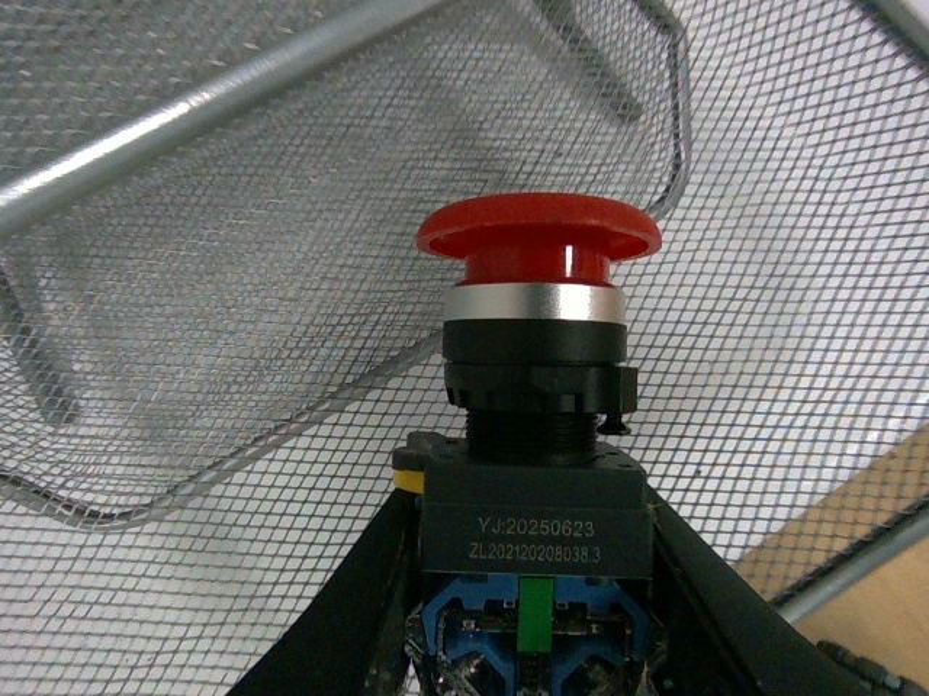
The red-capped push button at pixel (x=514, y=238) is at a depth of 80 mm.
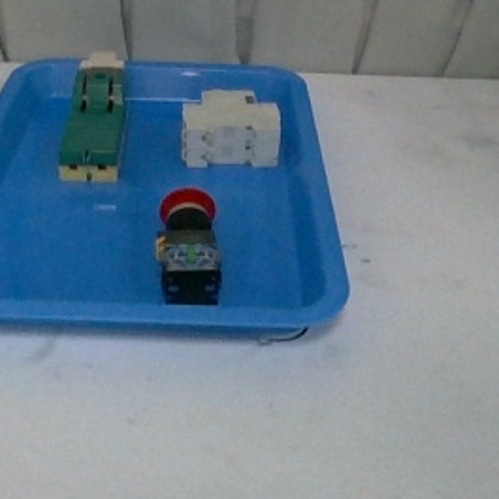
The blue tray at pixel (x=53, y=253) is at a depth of 502 mm.
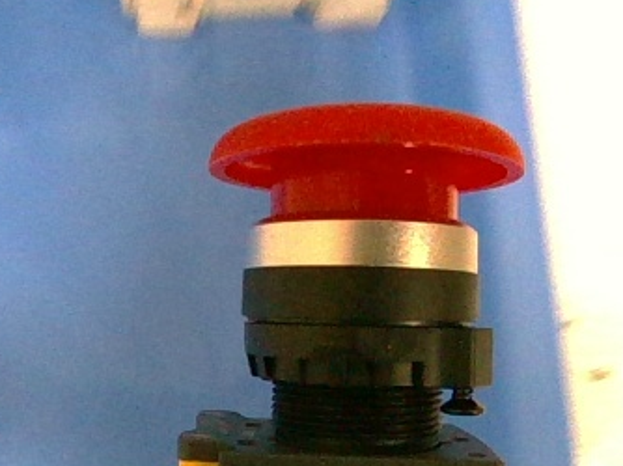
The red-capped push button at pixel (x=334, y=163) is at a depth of 81 mm.
